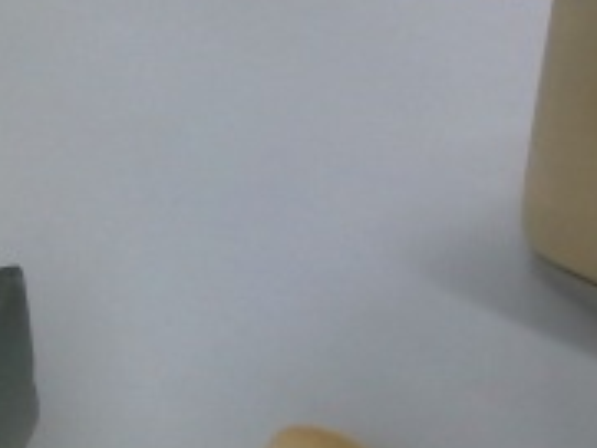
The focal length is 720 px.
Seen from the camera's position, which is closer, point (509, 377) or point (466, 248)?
point (509, 377)

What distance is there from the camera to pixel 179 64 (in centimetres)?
36.2

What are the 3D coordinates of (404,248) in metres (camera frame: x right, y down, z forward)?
(0.037, 0.009, 0.254)

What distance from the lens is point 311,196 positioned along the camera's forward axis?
27.9cm

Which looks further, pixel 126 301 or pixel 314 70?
pixel 314 70

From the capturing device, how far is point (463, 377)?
8.39 inches

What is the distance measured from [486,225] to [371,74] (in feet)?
0.367

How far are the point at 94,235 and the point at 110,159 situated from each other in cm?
4.8

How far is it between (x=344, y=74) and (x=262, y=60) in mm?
44

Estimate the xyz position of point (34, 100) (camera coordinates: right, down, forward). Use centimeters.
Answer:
(-12.8, -6.0, 35.0)

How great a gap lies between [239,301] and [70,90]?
170 mm

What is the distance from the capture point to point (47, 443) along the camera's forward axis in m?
0.211

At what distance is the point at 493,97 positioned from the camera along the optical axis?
31.4cm

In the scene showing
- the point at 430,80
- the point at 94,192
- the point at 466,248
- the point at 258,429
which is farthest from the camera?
the point at 430,80

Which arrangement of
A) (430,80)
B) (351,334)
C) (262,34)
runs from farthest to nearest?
(262,34) → (430,80) → (351,334)

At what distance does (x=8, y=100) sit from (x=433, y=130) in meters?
0.207

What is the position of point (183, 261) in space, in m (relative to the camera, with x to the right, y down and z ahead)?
(-0.042, 0.014, 0.260)

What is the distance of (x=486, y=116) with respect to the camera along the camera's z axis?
0.999ft

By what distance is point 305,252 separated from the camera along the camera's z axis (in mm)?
258

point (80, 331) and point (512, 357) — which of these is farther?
point (80, 331)

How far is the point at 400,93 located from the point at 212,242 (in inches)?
4.57

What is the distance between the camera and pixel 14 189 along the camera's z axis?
0.302 m

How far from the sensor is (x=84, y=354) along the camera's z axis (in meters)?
0.234
